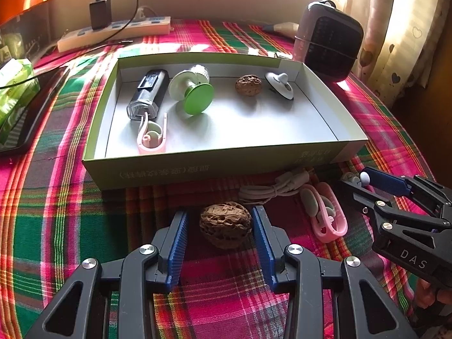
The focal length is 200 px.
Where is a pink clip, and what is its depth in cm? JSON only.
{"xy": [152, 137], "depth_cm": 14.5}
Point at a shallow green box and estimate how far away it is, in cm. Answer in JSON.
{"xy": [220, 168], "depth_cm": 13.3}
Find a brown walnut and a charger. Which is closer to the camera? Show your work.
Brown walnut: pixel (225, 225), depth ≈ 10.4 cm
Charger: pixel (100, 14), depth ≈ 26.2 cm
Comparison: 10.4 < 26.2
Closer to the camera: brown walnut
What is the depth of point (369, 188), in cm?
16.5
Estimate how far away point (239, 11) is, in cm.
44.3
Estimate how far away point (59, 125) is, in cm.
15.7
